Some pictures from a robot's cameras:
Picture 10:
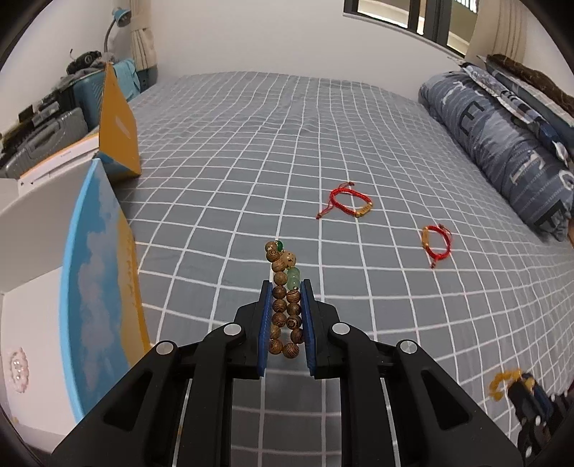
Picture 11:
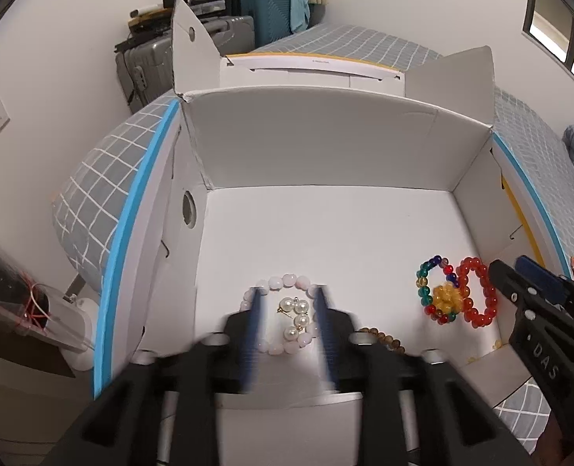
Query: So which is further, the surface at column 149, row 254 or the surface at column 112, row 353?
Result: The surface at column 149, row 254
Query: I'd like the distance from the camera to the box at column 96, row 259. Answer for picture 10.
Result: 11.7cm
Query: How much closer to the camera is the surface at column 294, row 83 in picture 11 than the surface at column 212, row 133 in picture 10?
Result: 12.0cm
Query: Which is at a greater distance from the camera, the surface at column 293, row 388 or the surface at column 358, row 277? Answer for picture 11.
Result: The surface at column 358, row 277
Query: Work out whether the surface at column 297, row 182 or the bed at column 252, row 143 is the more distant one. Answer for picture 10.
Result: The bed at column 252, row 143
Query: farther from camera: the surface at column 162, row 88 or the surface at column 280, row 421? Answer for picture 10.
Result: The surface at column 162, row 88
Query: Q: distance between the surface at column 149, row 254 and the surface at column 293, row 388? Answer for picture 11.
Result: 14.5cm
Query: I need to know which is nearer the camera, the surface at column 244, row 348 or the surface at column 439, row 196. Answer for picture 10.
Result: The surface at column 244, row 348
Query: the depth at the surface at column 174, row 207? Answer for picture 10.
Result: 27.4cm
